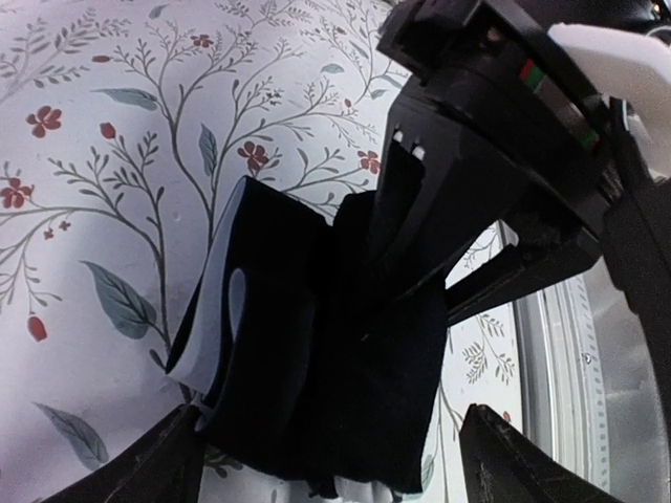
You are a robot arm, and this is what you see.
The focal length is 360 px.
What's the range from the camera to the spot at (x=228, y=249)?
103 millimeters
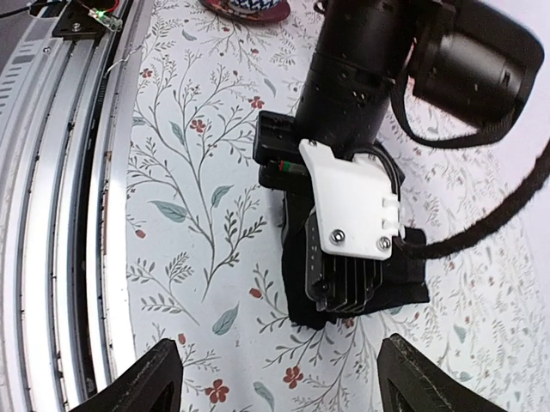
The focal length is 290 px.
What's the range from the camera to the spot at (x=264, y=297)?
231 millimeters
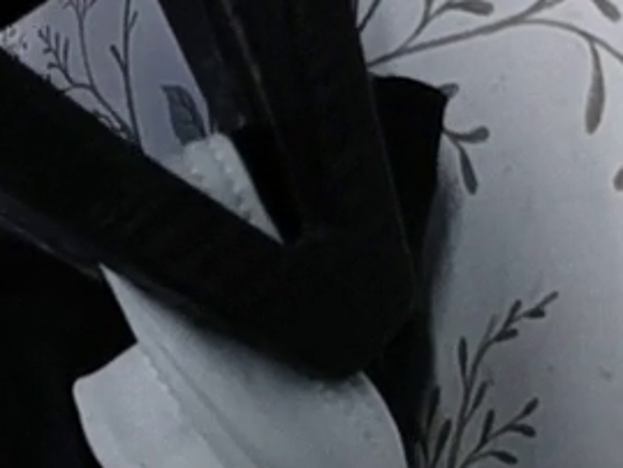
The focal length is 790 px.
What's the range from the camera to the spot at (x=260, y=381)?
85 millimeters
